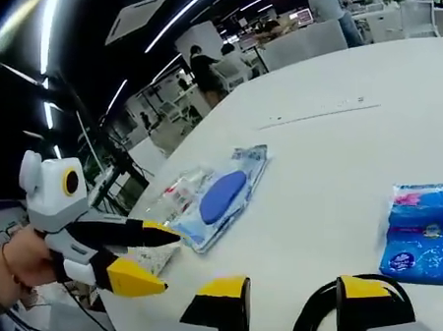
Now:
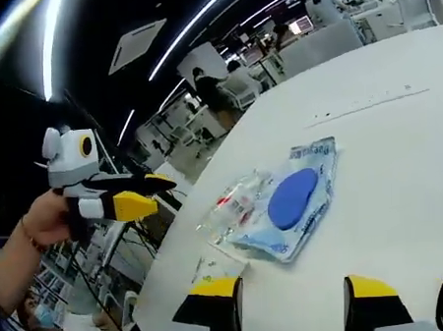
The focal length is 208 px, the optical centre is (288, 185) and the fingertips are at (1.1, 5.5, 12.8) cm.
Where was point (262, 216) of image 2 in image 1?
[196, 209]
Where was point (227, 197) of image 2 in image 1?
[172, 188]
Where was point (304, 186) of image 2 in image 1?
[232, 187]
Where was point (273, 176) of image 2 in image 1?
[214, 173]
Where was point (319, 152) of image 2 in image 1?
[252, 158]
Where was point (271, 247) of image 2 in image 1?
[192, 237]
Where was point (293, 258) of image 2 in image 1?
[206, 250]
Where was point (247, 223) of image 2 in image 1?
[184, 213]
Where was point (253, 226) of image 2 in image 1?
[187, 216]
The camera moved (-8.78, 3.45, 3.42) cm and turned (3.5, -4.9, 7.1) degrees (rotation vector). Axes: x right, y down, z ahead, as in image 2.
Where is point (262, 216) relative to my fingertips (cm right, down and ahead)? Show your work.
Same point in image 1: (196, 209)
Lens distortion: too large to triangulate
Depth ≈ 32.7 cm
Right of the camera ≈ -4.2 cm
Down from the camera ≈ 5.0 cm
Offset = (right, down, depth) − fingertips = (-4.2, 5.0, 32.7) − (1.1, 5.5, 12.8) = (-5.3, -0.5, 19.9) cm
Between the fingers? no
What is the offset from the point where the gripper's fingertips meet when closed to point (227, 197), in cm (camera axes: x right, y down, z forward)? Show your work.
Same point in image 1: (172, 188)
Lens distortion: too large to triangulate
Depth ≈ 34.3 cm
Right of the camera ≈ -10.3 cm
Down from the camera ≈ 2.2 cm
Offset = (right, down, depth) − fingertips = (-10.3, 2.2, 34.3) − (1.1, 5.5, 12.8) = (-11.4, -3.3, 21.5) cm
Between the fingers? no
